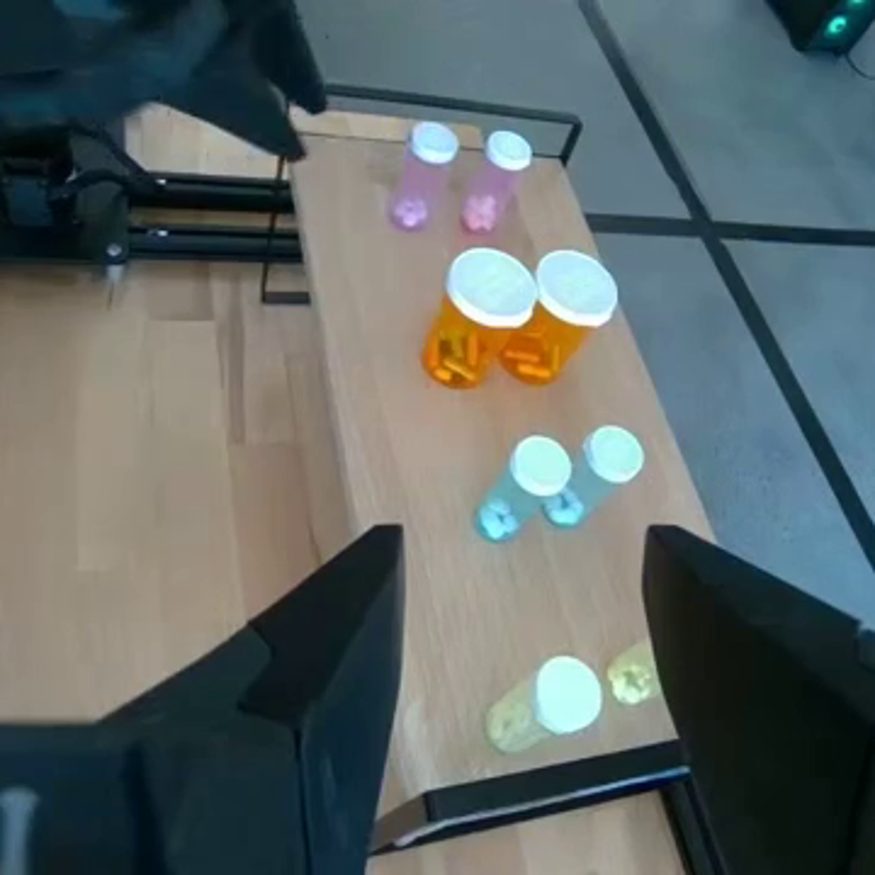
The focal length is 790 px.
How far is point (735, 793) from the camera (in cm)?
7.9
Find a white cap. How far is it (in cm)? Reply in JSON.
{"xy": [487, 275], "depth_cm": 39.3}
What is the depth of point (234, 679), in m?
0.06
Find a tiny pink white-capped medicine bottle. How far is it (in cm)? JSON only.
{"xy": [433, 144], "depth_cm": 44.6}
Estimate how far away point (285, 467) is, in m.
0.55
